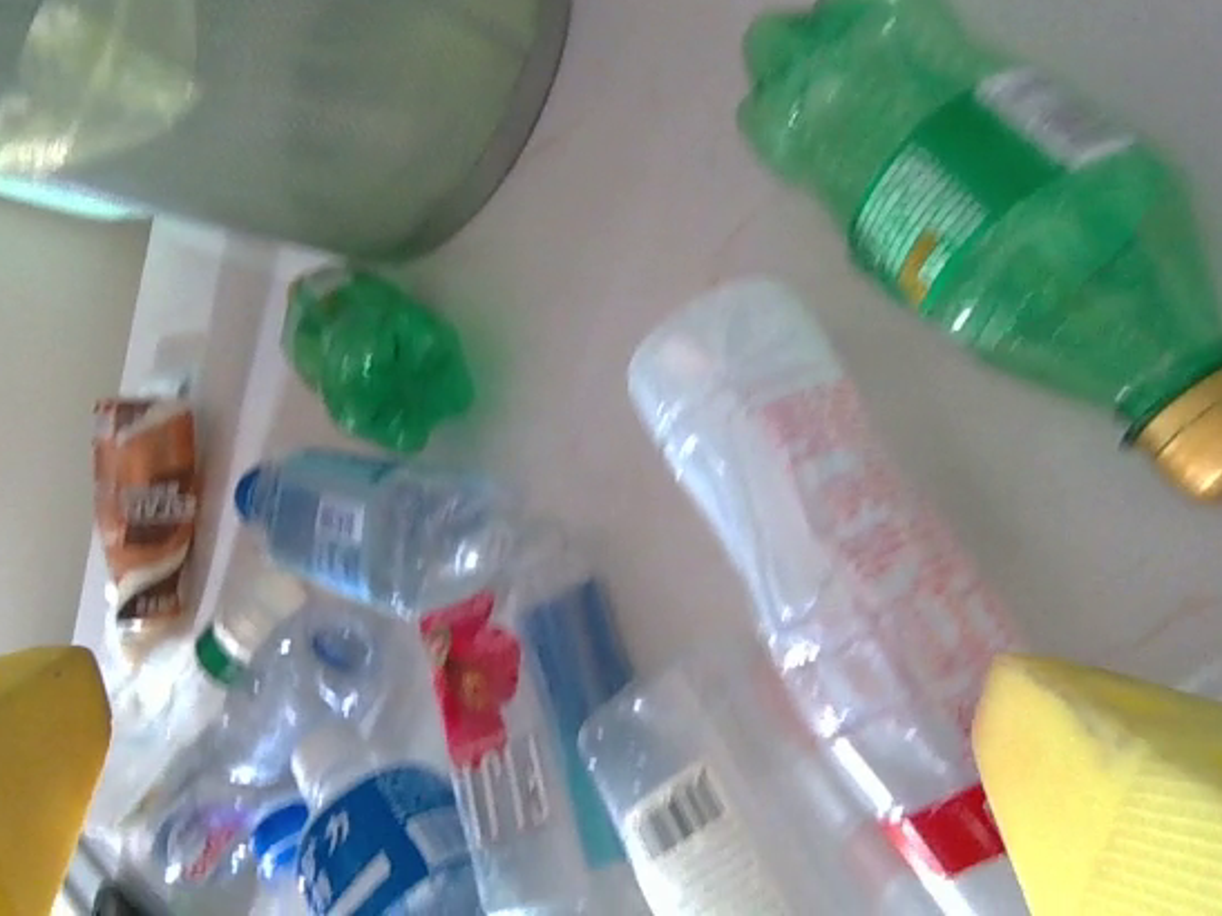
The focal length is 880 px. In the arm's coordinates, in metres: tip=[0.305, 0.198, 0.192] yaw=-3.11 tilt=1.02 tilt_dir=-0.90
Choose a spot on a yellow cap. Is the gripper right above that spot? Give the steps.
Yellow cap: pixel (1196, 436)
Going straight down, the gripper lands at: (974, 667)
Offset right in the picture ≈ 0.045 m
Offset up in the picture ≈ 0.044 m
Picture right, in the arm's axes = (cos(yaw), sin(yaw)) = (cos(-3.11), sin(-3.11)) = (-1.000, -0.032)
Picture up, in the arm's axes = (-sin(yaw), cos(yaw)) = (0.032, -1.000)
Move = offset right * picture right + offset up * picture up = 0.045 * (-1.000, -0.032) + 0.044 * (0.032, -1.000) = (-0.044, -0.045) m
New position = tip + move = (0.305, 0.198) + (-0.044, -0.045) = (0.261, 0.153) m
Distance to move = sqrt((-0.044)^2 + (-0.045)^2) = 0.063 m
Lined up (within 0.02 m)? 0.063 >= 0.02, so no
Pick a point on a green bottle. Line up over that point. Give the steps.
Green bottle: pixel (1008, 211)
Going straight down, the gripper lands at: (974, 667)
Offset right in the picture ≈ 0.025 m
Offset up in the picture ≈ 0.092 m
Picture right, in the arm's axes = (cos(yaw), sin(yaw)) = (cos(-3.11), sin(-3.11)) = (-1.000, -0.032)
Picture up, in the arm's axes = (-sin(yaw), cos(yaw)) = (0.032, -1.000)
Move = offset right * picture right + offset up * picture up = 0.025 * (-1.000, -0.032) + 0.092 * (0.032, -1.000) = (-0.022, -0.093) m
New position = tip + move = (0.305, 0.198) + (-0.022, -0.093) = (0.283, 0.105) m
Distance to move = sqrt((-0.022)^2 + (-0.093)^2) = 0.096 m
Lined up to begin with (within 0.02 m)? 0.096 >= 0.02, so no
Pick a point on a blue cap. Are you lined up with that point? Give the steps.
Blue cap: pixel (278, 832)
Going straight down, the gripper lands at: (974, 667)
Offset right in the picture ≈ -0.299 m
Offset up in the picture ≈ -0.076 m
Picture right, in the arm's axes = (cos(yaw), sin(yaw)) = (cos(-3.11), sin(-3.11)) = (-1.000, -0.032)
Picture up, in the arm's axes = (-sin(yaw), cos(yaw)) = (0.032, -1.000)
Move = offset right * picture right + offset up * picture up = -0.299 * (-1.000, -0.032) + (-0.076) * (0.032, -1.000) = (0.297, 0.086) m
New position = tip + move = (0.305, 0.198) + (0.297, 0.086) = (0.602, 0.284) m
Distance to move = sqrt(0.297^2 + 0.086^2) = 0.309 m
Lined up (within 0.02 m)? 0.309 >= 0.02, so no
